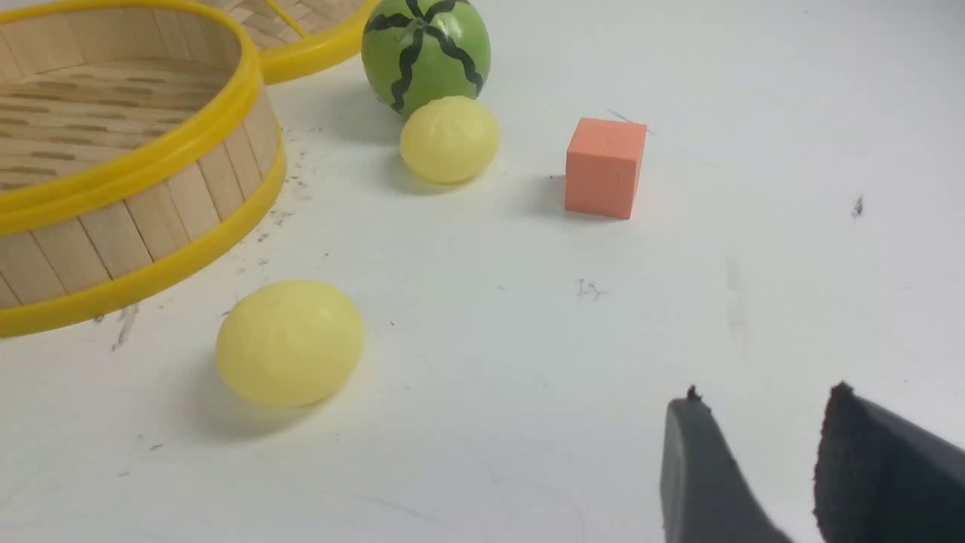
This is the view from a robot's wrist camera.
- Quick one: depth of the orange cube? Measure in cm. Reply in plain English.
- That's 32.6 centimetres.
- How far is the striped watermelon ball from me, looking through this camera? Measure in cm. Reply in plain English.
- Close to 36.7 centimetres.
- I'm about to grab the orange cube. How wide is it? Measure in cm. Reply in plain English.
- It measures about 3.5 centimetres.
